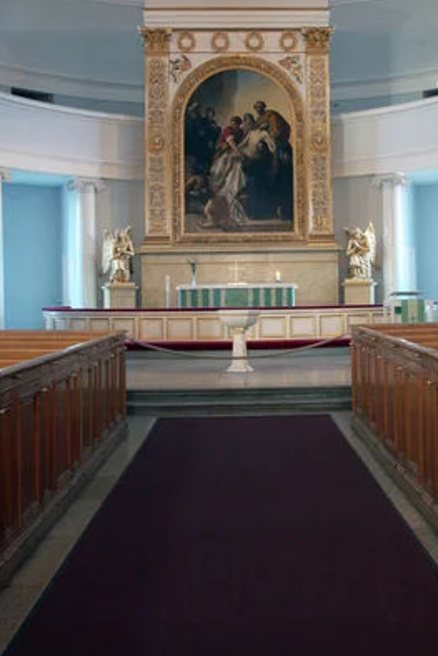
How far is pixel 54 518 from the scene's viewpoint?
4193mm

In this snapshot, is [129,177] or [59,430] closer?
[59,430]

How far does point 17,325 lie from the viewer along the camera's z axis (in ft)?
61.7

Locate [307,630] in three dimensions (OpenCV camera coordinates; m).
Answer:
(0.32, 1.10, 2.78)

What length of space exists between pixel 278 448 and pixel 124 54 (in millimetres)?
15382

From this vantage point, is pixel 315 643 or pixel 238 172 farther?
pixel 238 172

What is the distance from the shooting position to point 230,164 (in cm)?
1606

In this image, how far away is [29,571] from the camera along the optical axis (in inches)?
138

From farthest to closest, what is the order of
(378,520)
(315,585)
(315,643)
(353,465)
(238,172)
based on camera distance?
(238,172) → (353,465) → (378,520) → (315,585) → (315,643)

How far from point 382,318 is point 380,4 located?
899 cm

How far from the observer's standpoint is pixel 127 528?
4018 millimetres

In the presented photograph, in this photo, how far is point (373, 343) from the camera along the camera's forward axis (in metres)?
6.09

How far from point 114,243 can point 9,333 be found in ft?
28.7

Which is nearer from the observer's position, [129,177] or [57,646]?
[57,646]

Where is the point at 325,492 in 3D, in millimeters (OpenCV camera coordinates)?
(643, 986, 4587)

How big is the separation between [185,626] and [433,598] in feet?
3.28

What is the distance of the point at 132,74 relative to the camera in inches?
747

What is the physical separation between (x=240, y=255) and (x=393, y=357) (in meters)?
10.9

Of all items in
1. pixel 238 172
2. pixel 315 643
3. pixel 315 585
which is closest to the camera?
pixel 315 643

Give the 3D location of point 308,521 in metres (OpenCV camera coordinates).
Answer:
(0.47, 1.02, 4.01)

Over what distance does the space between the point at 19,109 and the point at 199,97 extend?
3.79 meters

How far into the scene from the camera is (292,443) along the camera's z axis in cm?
596

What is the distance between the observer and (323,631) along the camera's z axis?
277 cm
